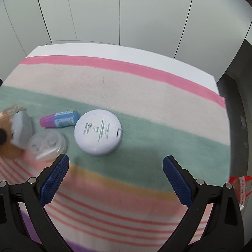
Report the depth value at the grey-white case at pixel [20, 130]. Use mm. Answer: 109 millimeters.
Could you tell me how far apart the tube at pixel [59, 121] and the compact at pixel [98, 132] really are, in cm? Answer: 5.3 centimeters.
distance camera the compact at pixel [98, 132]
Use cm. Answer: 13.1 centimeters.
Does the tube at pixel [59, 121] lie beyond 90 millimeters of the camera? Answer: Yep.
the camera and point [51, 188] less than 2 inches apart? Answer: Nope.
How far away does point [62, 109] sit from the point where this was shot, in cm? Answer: 15.8 centimeters.
